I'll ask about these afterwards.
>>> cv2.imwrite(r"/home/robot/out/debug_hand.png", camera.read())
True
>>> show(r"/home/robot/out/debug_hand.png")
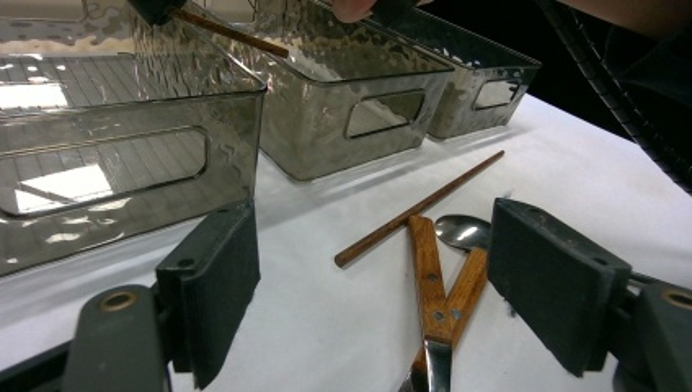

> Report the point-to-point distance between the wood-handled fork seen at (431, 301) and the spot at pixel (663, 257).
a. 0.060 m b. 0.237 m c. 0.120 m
b
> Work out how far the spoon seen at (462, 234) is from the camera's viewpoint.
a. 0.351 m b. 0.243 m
b
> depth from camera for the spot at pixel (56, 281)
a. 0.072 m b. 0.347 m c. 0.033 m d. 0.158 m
d
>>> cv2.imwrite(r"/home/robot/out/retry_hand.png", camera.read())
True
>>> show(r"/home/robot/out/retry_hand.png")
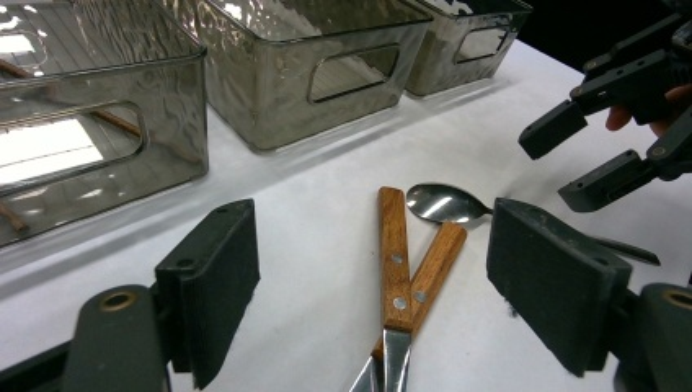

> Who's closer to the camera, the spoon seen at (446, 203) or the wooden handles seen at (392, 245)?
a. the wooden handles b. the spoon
a
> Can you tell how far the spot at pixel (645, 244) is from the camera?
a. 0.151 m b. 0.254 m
b
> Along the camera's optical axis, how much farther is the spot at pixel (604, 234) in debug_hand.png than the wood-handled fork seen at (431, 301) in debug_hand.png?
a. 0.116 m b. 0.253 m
a
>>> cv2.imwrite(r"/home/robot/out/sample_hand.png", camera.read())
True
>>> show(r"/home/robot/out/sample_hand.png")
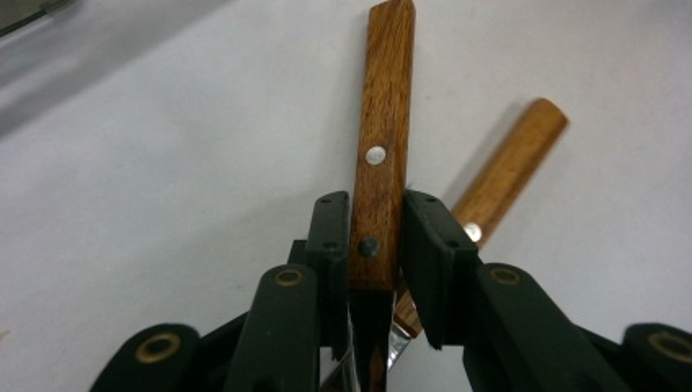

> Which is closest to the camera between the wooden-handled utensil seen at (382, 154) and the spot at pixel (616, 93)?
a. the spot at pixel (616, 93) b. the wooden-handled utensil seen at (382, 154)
b
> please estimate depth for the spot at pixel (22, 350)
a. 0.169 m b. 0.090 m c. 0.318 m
b
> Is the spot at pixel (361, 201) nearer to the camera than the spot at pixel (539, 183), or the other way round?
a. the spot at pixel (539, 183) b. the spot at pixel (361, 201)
b
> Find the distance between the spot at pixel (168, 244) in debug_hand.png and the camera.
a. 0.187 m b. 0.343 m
a
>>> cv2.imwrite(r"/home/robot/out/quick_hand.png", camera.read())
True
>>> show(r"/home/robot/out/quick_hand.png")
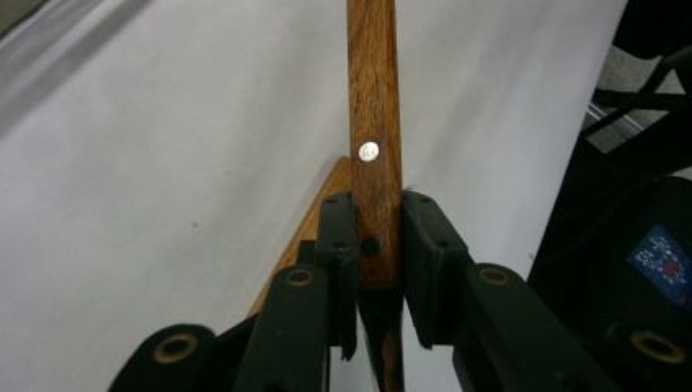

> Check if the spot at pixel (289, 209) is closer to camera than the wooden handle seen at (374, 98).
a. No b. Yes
a
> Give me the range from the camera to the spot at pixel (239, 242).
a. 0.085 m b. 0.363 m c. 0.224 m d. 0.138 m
d
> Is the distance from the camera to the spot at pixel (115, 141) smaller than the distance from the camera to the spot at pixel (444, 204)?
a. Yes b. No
a
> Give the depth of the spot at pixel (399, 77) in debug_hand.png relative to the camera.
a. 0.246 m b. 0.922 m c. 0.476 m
a
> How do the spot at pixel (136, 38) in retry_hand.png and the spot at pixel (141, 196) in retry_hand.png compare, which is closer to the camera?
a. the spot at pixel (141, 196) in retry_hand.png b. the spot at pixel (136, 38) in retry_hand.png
a
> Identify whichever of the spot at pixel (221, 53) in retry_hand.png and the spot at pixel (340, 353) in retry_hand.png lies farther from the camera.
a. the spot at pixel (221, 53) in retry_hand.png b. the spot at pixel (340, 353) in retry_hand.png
a
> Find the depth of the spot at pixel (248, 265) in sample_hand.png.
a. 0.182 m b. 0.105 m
b
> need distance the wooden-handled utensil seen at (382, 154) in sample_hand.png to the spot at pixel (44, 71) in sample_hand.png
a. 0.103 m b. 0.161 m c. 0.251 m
a
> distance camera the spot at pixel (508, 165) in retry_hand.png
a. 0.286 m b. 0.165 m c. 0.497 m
a
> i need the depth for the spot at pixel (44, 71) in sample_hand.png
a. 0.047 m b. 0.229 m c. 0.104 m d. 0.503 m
c
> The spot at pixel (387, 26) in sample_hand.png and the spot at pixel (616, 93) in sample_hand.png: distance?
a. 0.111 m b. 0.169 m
a
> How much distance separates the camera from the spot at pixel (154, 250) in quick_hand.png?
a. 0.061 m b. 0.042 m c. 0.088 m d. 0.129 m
d
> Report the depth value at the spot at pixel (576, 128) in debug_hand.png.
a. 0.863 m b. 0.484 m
b
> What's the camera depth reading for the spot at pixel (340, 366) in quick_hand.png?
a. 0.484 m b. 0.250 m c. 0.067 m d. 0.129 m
d
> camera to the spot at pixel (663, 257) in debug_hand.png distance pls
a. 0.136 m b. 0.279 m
b
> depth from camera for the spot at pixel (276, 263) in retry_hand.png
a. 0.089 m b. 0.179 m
b
